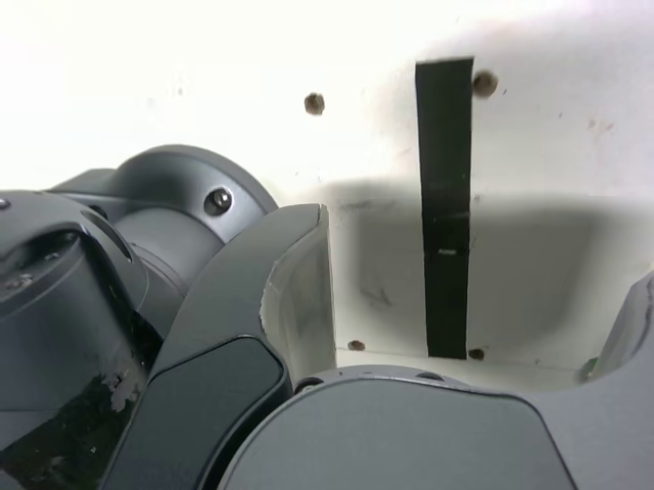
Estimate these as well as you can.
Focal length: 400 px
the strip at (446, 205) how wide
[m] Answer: 0.019
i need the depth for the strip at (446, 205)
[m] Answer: 0.170
